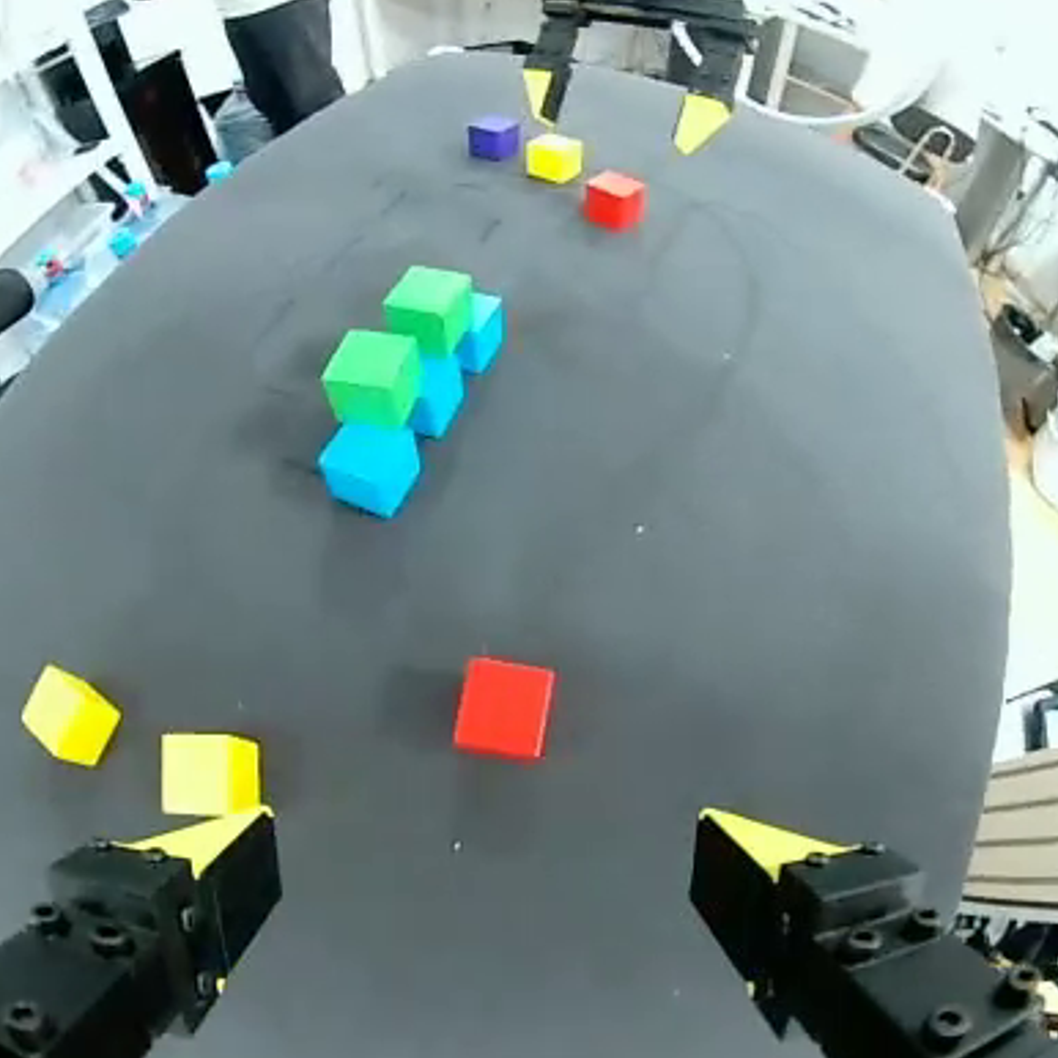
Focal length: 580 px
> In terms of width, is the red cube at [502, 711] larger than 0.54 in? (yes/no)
yes
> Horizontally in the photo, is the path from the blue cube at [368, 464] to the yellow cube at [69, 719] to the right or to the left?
left
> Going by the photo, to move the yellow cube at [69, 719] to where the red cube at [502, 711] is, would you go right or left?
right
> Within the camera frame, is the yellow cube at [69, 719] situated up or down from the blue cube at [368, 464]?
down
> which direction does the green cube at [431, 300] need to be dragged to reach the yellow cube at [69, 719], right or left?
left
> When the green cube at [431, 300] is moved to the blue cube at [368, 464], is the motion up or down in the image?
down
